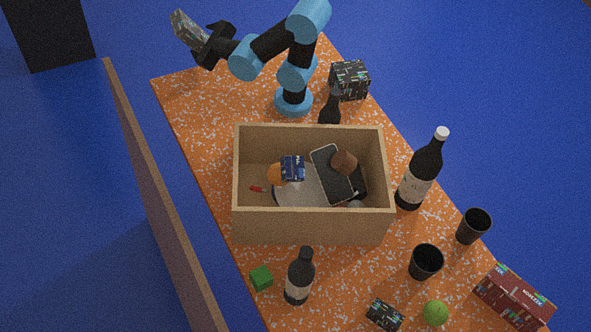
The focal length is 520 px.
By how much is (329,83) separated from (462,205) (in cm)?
110.0

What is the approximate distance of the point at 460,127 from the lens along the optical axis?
2689 millimetres

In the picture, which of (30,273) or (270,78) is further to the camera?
(30,273)

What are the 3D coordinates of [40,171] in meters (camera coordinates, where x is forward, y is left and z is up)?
(2.307, 1.125, -0.025)

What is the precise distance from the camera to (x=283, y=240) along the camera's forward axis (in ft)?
4.29

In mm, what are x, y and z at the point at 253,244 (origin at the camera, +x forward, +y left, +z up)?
(1319, 106, -199)

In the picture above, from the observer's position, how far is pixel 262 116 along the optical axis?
1562 mm

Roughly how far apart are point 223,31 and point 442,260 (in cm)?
85.8

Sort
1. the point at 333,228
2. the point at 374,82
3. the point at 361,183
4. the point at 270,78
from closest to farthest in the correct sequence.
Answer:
the point at 333,228 → the point at 361,183 → the point at 270,78 → the point at 374,82

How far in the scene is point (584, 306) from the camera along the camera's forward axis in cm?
218.0

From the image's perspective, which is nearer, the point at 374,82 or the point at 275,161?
the point at 275,161

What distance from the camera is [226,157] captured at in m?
1.46

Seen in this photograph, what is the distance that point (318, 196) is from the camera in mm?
1390

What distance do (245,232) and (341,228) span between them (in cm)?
23.2

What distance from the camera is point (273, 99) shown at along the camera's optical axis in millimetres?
1605

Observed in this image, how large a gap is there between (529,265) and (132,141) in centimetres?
174.6

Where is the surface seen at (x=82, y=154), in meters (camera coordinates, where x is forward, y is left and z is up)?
(2.379, 0.968, 0.053)

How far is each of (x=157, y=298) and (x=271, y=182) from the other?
0.99 m

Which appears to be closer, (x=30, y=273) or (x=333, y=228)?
(x=333, y=228)

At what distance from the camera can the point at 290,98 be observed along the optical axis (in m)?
1.53

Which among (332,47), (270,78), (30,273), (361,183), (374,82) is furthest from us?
(374,82)

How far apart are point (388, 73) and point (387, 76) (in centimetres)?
2.1

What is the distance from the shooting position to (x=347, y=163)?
1282mm
